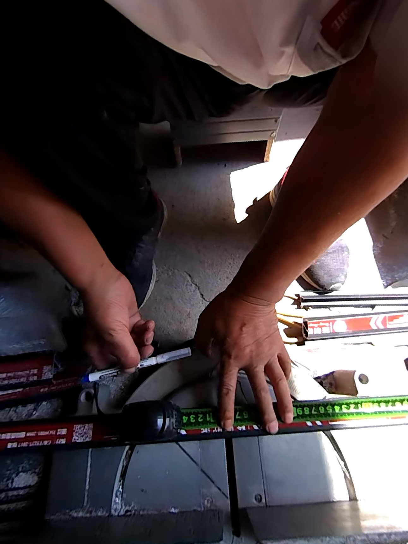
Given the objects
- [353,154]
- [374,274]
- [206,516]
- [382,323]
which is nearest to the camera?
[353,154]

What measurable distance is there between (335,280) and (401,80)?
1.159 ft

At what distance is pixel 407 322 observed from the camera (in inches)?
17.79

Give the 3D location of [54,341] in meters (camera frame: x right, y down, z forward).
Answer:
(-0.246, 0.113, 0.404)

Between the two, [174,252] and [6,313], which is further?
[174,252]

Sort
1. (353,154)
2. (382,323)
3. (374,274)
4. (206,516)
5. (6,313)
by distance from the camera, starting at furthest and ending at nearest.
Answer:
(374,274), (382,323), (6,313), (206,516), (353,154)

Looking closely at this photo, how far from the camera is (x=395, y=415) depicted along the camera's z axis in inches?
12.46

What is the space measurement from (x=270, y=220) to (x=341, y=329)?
295 mm

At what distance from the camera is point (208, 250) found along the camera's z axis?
1.869 feet

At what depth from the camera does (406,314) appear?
0.45 metres

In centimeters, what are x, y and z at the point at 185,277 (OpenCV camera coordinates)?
(-4.1, 1.3, 54.7)

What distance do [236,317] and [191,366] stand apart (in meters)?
0.13

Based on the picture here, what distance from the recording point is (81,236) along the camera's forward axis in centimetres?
31.5

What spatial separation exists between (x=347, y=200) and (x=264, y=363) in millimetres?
211

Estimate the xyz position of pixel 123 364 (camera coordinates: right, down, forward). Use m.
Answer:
(-0.102, 0.115, 0.308)

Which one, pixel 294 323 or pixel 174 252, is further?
pixel 174 252

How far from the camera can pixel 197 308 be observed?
20.26 inches

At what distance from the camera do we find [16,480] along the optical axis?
0.34m

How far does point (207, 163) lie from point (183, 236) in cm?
24.2

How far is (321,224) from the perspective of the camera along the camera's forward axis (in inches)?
9.57

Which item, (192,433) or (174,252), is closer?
(192,433)

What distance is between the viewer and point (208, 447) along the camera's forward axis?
12.98 inches

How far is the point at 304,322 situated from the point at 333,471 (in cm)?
21.9
